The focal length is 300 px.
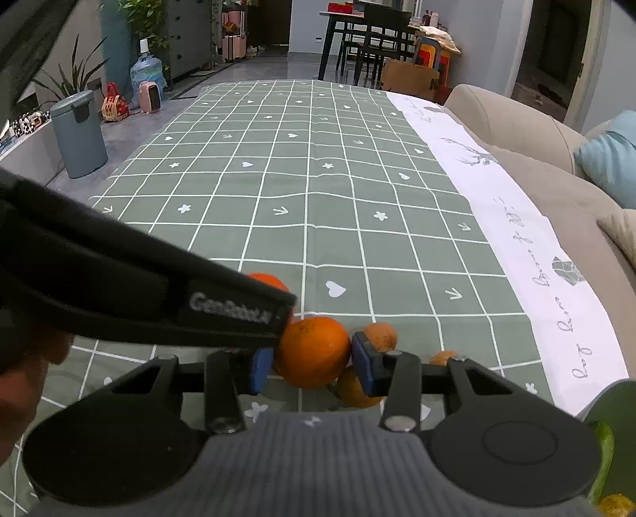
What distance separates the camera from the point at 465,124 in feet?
2.154

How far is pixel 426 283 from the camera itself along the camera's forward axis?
23.0 cm

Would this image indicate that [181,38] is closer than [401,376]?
No

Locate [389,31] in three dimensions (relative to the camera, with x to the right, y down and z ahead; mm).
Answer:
(721, -2287, 2134)

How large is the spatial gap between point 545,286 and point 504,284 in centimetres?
6.3

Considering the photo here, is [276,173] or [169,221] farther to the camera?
[276,173]

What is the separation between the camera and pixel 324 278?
0.226 m

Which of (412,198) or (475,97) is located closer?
(412,198)

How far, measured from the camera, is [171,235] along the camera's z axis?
0.246m

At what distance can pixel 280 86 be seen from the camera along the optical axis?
0.633m

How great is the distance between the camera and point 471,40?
5.339 ft

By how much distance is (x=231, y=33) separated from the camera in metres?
3.371

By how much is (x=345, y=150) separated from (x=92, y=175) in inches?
53.84

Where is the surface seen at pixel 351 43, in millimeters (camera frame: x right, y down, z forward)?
(389, -2345, 2440)

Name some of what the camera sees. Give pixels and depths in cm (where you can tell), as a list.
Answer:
- grey bin (79, 131): 94.7 cm
- green bowl (612, 401)

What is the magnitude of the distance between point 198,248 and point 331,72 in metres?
3.387

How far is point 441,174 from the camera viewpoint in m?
0.373

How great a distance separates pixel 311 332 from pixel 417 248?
0.167m
